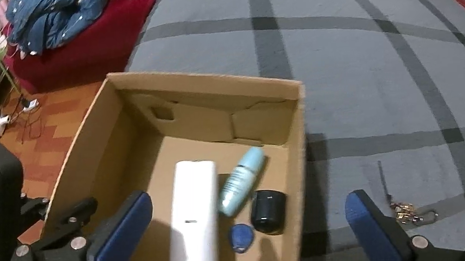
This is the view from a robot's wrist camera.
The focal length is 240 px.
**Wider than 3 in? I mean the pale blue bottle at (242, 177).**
No.

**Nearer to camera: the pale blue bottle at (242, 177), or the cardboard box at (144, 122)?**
pale blue bottle

